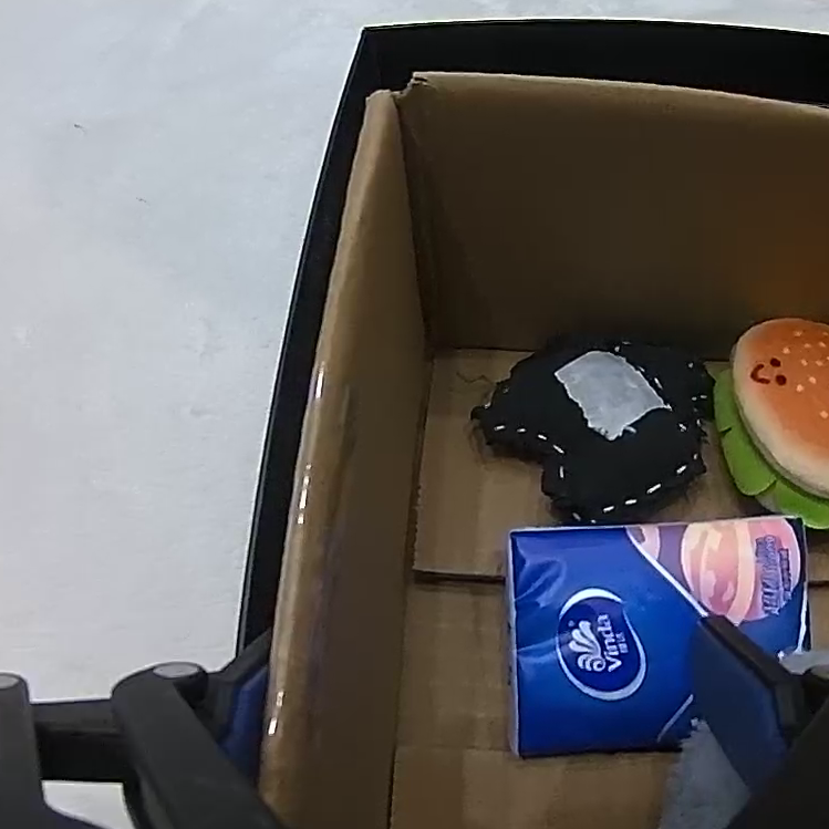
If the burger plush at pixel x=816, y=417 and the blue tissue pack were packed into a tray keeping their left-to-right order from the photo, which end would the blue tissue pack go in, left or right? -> left
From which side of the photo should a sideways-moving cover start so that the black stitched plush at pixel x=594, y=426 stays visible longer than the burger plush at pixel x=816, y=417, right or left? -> right
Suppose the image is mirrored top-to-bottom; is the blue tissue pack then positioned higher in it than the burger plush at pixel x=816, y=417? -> yes
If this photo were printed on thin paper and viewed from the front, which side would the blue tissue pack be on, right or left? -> right
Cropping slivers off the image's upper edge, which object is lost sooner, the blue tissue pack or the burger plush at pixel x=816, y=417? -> the burger plush
